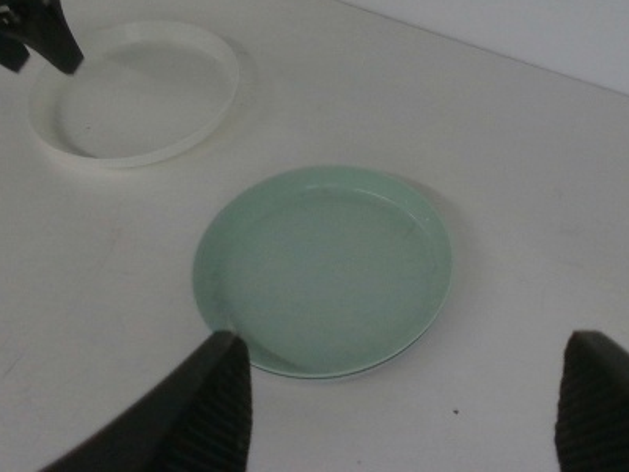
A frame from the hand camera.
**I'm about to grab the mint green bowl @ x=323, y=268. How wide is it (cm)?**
about 18.4 centimeters

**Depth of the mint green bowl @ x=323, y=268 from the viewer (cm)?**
about 51.9 centimeters

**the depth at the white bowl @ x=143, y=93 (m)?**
about 0.654 meters

